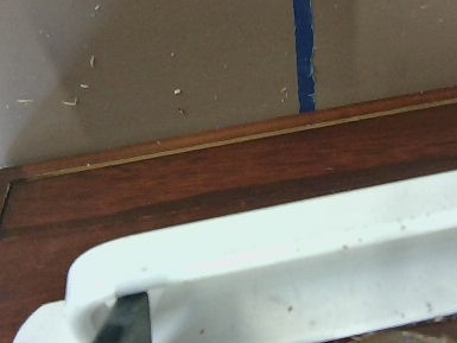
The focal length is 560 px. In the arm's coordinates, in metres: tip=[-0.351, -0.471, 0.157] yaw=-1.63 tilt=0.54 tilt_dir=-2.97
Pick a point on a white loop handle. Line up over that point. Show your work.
White loop handle: at (361, 264)
Spot straight below the gripper: (310, 265)
Offset right in the image ≈ 0.016 m
Offset up in the image ≈ -0.005 m
Image right, in the arm's axes = (cos(yaw), sin(yaw)) = (cos(-1.63), sin(-1.63)) = (-0.059, -0.998)
Image up, in the arm's axes = (-sin(yaw), cos(yaw)) = (0.998, -0.059)
Move = offset right × image right + offset up × image up = 0.016 × (-0.059, -0.998) + (-0.005) × (0.998, -0.059) = (-0.006, -0.016) m
Goal = tip + move = (-0.351, -0.471) + (-0.006, -0.016) = (-0.357, -0.487) m
Length of the move = √((-0.006)² + (-0.016)²) = 0.017 m
Lined up to begin with (within 0.02 m)? 0.017 < 0.02, so yes
